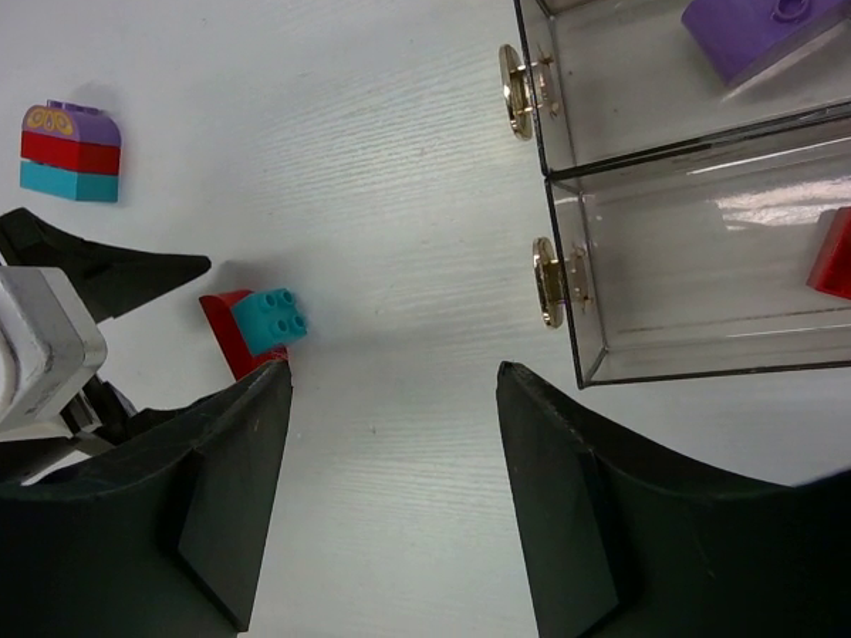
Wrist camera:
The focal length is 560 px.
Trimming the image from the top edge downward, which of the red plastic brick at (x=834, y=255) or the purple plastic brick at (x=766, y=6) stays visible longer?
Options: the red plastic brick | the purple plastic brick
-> the red plastic brick
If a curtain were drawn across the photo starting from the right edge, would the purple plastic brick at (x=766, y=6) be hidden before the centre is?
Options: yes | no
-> yes
